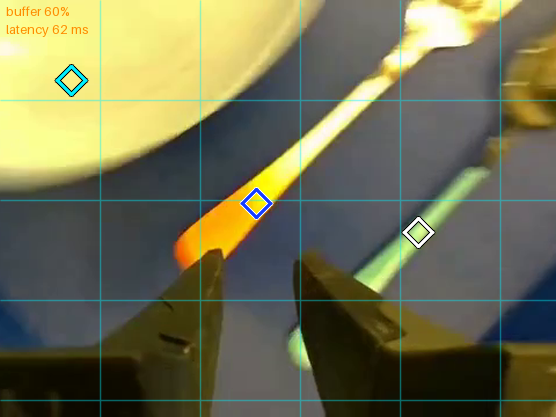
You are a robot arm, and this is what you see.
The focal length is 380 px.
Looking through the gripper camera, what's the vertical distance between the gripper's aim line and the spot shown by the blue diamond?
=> 1 mm up
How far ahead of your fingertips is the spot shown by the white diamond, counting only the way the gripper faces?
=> 50 mm
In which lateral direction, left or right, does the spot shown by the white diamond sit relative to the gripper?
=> right
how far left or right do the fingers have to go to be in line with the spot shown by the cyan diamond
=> 80 mm left
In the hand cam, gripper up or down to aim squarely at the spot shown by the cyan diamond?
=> up
